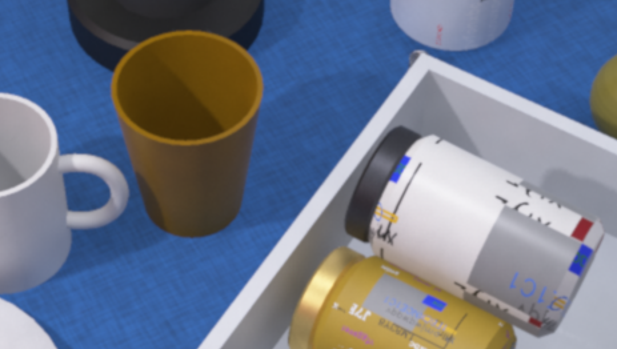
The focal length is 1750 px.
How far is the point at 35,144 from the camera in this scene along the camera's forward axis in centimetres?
101.4

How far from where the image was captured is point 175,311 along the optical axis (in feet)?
3.323

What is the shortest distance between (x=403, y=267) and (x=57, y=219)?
0.673 ft

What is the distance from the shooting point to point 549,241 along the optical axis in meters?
0.896

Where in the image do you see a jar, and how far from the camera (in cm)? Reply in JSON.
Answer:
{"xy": [473, 229], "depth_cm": 90.2}

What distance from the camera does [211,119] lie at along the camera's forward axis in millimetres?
1051

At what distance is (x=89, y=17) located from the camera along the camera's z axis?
3.632ft

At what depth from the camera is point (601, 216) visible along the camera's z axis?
3.418ft

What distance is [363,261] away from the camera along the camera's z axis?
948 millimetres

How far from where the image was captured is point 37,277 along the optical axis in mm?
1017

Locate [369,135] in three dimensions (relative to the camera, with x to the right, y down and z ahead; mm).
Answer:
(35, -23, 1001)

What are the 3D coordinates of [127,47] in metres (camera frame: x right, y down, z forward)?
(-0.113, -0.079, 1.096)

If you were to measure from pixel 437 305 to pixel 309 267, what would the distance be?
3.67 inches
